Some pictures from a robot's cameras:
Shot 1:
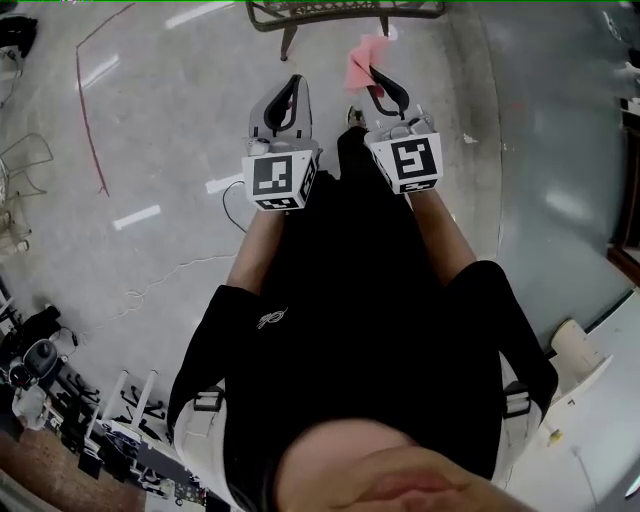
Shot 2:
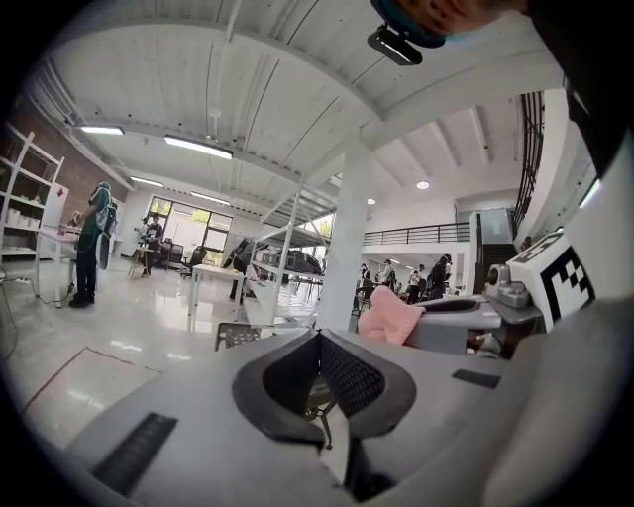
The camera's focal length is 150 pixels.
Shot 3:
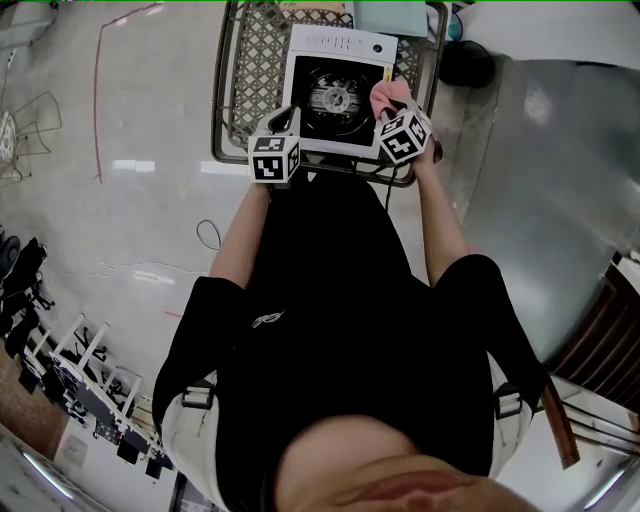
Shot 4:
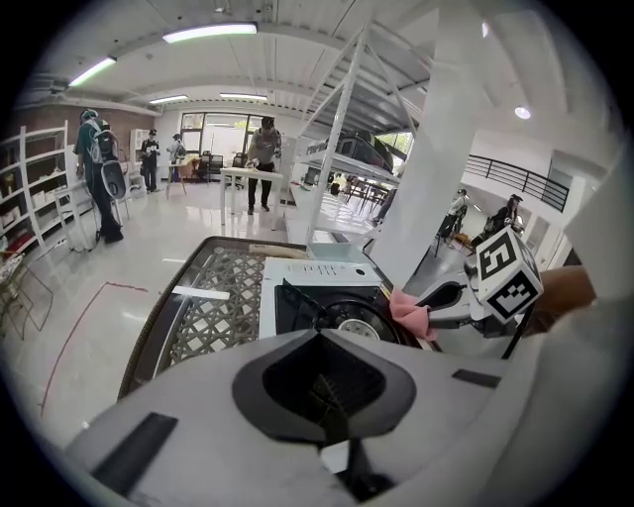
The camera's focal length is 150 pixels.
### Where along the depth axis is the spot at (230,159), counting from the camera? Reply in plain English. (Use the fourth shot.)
I'd say 12.6 feet.

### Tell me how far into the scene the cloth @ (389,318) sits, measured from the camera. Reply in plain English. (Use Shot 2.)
That's 0.4 feet.

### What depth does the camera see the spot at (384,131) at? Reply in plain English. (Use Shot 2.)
Approximately 4.1 feet.

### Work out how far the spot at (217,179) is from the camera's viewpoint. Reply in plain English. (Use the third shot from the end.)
It's about 10.4 feet away.

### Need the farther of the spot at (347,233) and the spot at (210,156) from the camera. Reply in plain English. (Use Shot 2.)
The spot at (210,156) lies farther out.

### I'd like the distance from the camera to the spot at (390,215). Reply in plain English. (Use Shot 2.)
I'd estimate 21.7 feet.

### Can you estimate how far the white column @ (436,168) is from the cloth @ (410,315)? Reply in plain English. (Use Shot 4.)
They're about 2.5 feet apart.

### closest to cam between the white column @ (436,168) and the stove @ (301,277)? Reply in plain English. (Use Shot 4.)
The stove is nearer.

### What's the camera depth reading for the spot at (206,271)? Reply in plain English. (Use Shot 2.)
About 6.4 feet from the camera.

